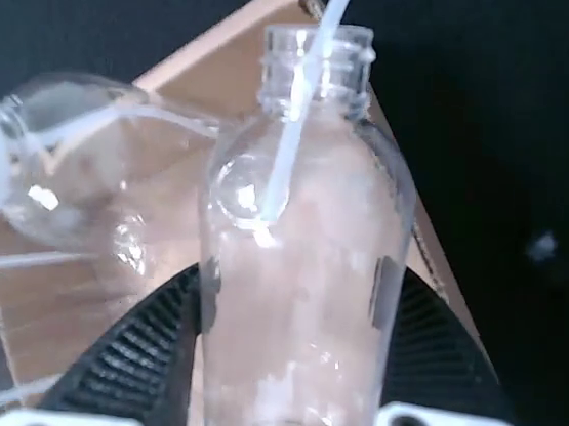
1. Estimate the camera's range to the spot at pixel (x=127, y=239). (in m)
Roughly 0.218 m.
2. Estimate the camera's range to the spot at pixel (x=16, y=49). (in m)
Roughly 0.252 m.
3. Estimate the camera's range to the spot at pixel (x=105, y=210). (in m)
Roughly 0.211 m.
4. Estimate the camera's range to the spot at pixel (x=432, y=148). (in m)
Roughly 0.154 m.
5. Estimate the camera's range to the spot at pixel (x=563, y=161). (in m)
Roughly 0.138 m.
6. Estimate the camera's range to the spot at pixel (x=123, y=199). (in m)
Roughly 0.210 m.
